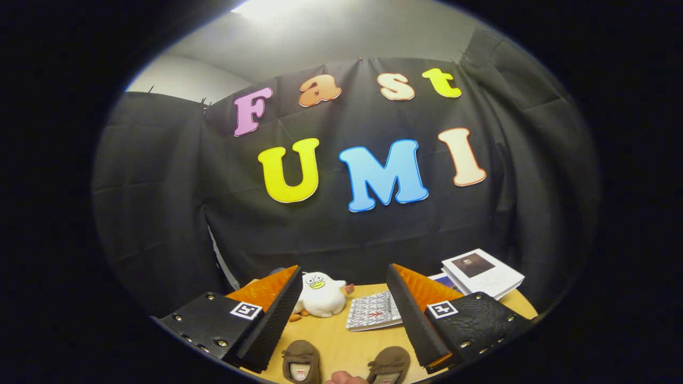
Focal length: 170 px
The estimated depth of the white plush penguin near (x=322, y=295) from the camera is 45 cm.
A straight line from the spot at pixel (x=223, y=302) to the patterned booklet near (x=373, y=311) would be 48 cm long.
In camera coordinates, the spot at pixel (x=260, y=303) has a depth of 7 cm.
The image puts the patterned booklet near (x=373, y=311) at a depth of 40 cm.
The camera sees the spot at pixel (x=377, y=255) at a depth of 74 cm.
